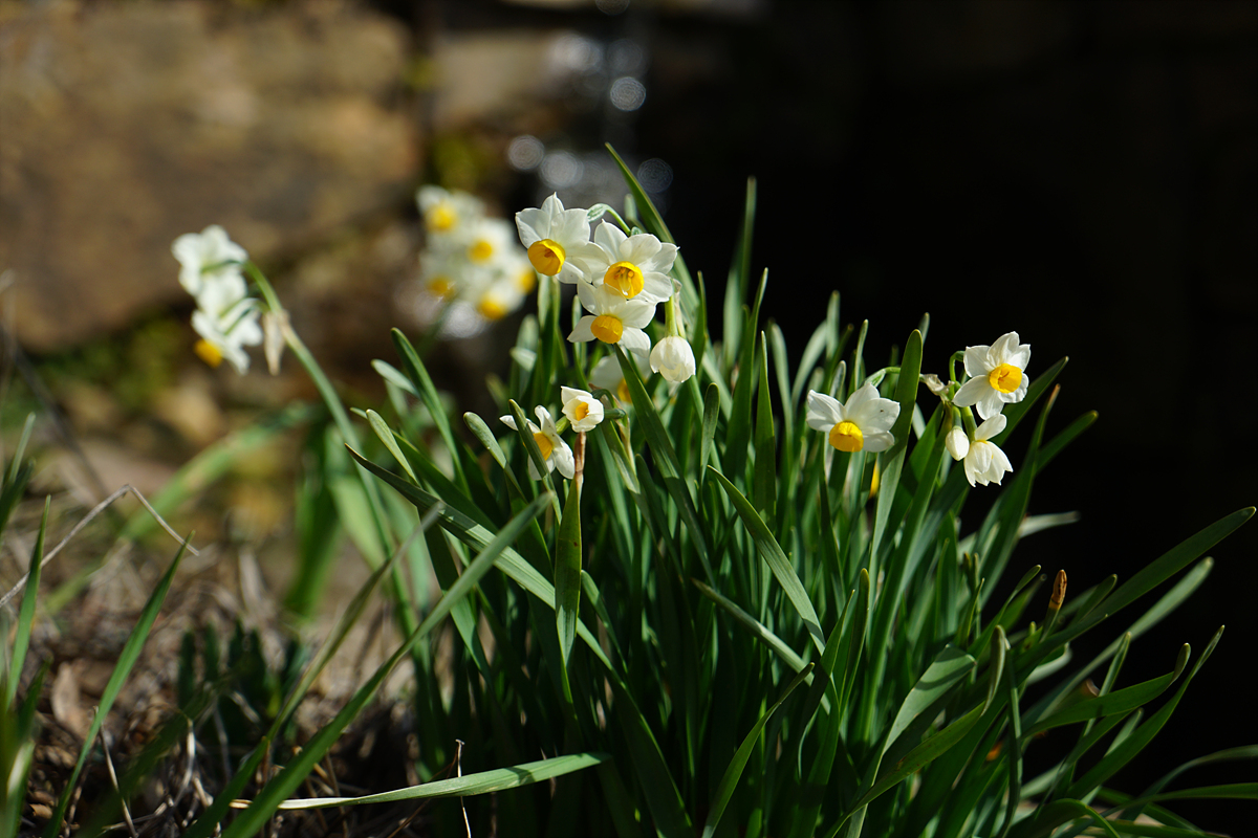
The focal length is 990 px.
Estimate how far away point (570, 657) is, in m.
0.422
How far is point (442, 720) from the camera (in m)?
0.475
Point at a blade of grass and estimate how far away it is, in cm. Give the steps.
Position in the image: (467, 781)
Edges: (278, 807), (610, 756)
Apparent size = sqrt((610 - 278)^2 + (807 - 756)^2) = 336 px
Actual size ≈ 13.0 cm
Depth = focal length * actual size / apparent size = 990 * 13.0 / 336 = 38.3 cm
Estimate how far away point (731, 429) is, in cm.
43.1
